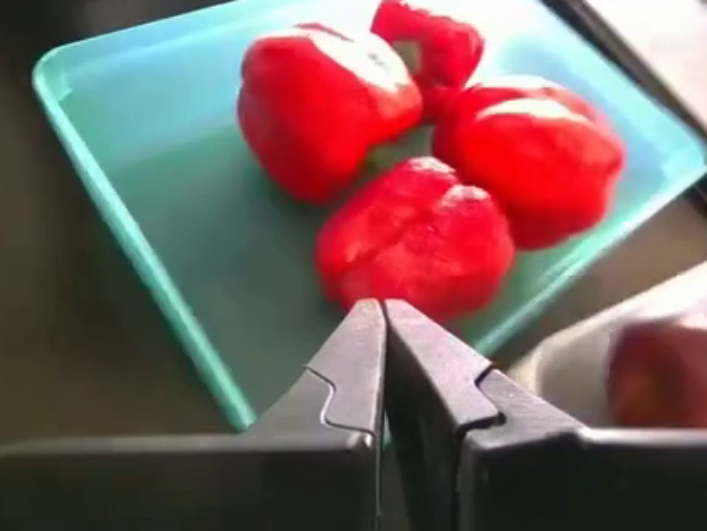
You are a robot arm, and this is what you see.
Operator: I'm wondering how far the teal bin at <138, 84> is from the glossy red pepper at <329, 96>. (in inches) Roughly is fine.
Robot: Just about 5 inches.
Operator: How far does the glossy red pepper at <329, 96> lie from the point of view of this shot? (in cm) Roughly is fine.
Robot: Roughly 24 centimeters from the viewpoint.
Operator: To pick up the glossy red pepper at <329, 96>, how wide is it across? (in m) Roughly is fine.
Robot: roughly 0.08 meters
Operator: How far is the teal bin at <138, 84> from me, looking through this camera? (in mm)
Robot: It's 294 millimeters away.
